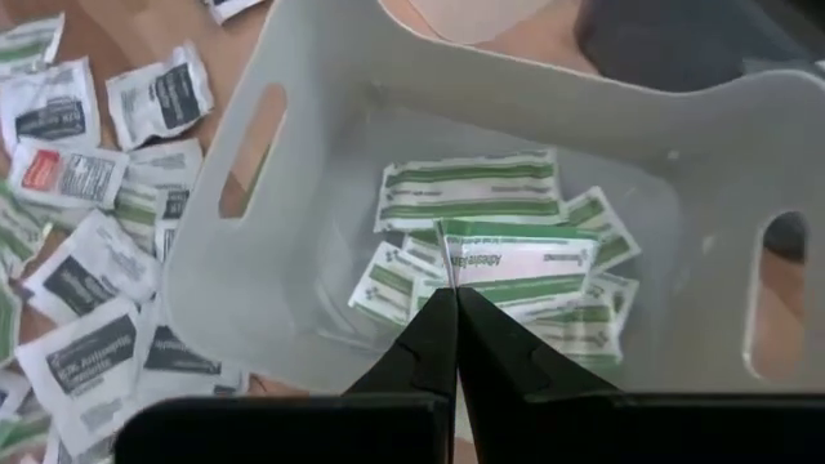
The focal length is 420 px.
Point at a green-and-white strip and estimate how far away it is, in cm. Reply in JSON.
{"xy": [382, 295], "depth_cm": 18.6}
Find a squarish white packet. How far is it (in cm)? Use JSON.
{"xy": [161, 98], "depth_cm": 22.6}
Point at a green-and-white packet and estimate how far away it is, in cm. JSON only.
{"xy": [494, 188], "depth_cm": 19.6}
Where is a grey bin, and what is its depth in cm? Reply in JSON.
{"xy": [703, 160], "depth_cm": 17.9}
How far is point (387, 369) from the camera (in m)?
0.07
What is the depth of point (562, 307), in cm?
18.0
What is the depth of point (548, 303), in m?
0.18
